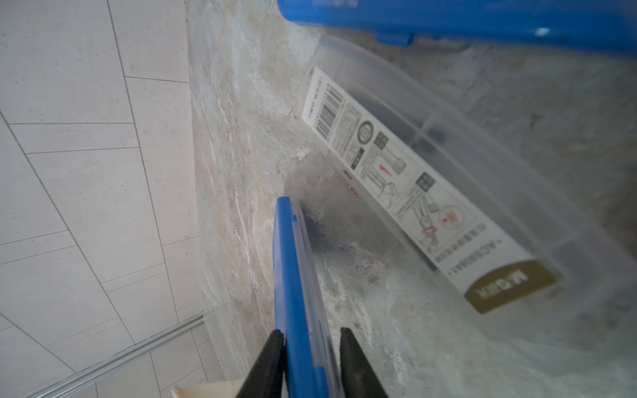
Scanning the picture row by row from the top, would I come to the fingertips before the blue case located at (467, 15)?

no

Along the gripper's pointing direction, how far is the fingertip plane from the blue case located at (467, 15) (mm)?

~20 millimeters

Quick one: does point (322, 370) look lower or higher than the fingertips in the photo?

lower

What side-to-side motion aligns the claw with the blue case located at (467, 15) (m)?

right: 0.046 meters

